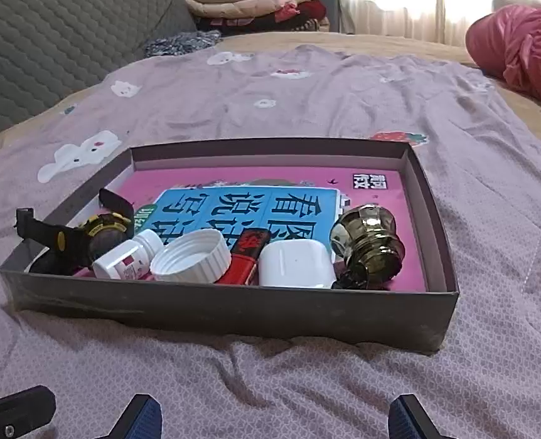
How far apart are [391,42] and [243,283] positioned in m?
1.489

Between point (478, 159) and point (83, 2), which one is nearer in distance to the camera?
point (478, 159)

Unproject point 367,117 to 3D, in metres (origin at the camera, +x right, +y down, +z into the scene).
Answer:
(0.135, -0.149, 0.530)

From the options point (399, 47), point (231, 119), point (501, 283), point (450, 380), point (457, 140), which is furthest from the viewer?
point (399, 47)

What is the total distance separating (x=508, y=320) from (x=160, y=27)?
1.692m

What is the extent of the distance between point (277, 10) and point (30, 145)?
1564mm

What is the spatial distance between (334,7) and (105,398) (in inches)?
109.53

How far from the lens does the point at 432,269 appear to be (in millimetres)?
225

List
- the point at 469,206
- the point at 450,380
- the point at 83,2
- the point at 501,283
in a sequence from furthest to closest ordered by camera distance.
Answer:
the point at 83,2, the point at 469,206, the point at 501,283, the point at 450,380

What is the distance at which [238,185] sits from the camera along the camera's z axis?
364 millimetres

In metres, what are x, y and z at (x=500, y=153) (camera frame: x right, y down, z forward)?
(0.286, -0.097, 0.425)

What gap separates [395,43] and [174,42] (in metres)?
0.854

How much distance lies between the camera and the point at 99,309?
22.5 cm

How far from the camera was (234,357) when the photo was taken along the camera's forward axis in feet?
0.635

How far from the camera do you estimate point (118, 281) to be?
0.206 metres

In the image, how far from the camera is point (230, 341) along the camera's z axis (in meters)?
0.209

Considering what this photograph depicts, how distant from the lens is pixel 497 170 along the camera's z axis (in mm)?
383

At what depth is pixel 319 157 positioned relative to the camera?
0.384 m

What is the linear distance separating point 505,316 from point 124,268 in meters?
0.238

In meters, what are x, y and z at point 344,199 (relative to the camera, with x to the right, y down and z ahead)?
(0.062, -0.018, 0.328)

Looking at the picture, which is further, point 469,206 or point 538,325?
point 469,206

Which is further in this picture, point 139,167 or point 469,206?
point 139,167

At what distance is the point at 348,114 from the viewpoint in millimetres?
541
